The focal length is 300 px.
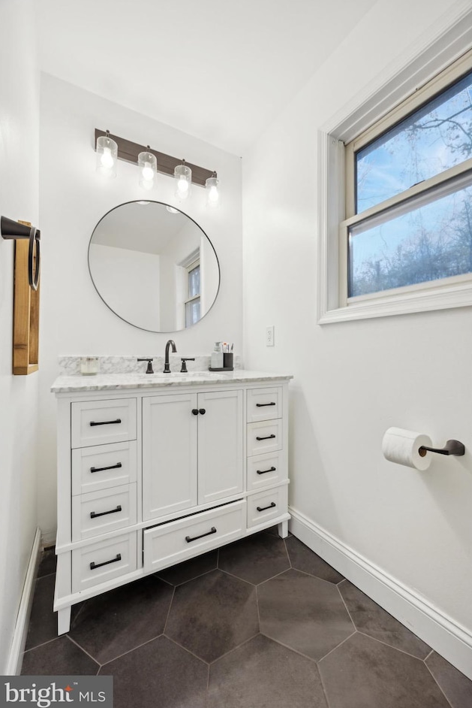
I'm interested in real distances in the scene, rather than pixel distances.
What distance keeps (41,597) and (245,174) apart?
2664 millimetres

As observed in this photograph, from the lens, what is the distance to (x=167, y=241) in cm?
192

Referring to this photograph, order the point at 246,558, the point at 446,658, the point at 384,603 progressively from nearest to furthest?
the point at 446,658 < the point at 384,603 < the point at 246,558

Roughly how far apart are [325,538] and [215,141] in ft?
8.28

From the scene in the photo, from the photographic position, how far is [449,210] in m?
1.12

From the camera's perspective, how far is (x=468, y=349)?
39.0 inches

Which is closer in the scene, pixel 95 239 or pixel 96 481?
pixel 96 481

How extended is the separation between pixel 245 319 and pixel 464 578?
5.57 ft

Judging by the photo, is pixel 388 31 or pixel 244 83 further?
pixel 244 83

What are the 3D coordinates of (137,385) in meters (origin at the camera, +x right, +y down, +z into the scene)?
(-0.39, 0.12, 1.20)

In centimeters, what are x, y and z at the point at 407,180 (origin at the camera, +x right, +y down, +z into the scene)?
(73, -74, 128)

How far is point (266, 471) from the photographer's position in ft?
5.16

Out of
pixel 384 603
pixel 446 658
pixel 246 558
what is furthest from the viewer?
pixel 246 558

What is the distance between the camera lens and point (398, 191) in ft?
4.29

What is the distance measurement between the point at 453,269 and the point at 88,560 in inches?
68.2

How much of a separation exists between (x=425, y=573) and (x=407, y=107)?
72.7 inches

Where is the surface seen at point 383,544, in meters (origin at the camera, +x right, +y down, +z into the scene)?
(0.61, 0.79, 1.25)

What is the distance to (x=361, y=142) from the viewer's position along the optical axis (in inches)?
59.0

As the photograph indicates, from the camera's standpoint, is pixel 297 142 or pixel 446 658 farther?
pixel 297 142

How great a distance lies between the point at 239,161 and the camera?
2.24m

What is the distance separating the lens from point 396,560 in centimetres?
119

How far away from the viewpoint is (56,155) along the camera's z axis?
5.31 feet

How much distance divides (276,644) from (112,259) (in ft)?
6.31
